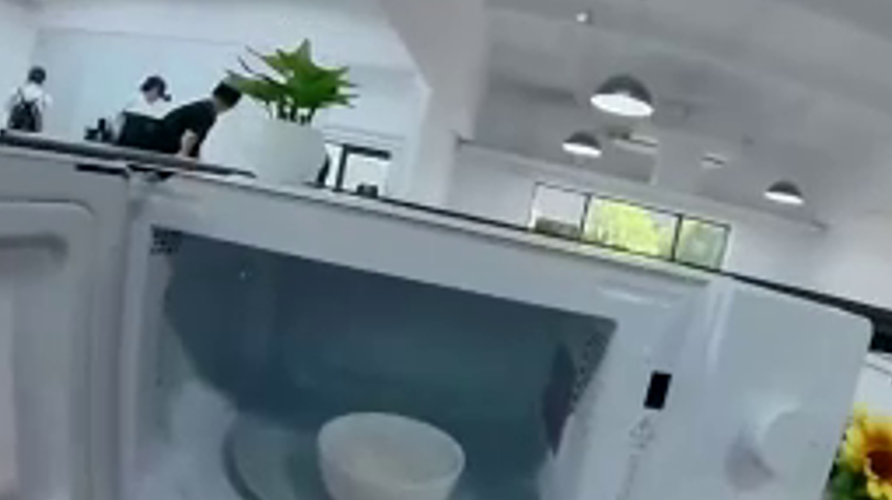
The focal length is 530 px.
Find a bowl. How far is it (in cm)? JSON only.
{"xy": [390, 466], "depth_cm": 34.4}
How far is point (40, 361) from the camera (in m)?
0.215
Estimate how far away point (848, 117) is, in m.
5.279
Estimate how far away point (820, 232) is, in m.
5.964
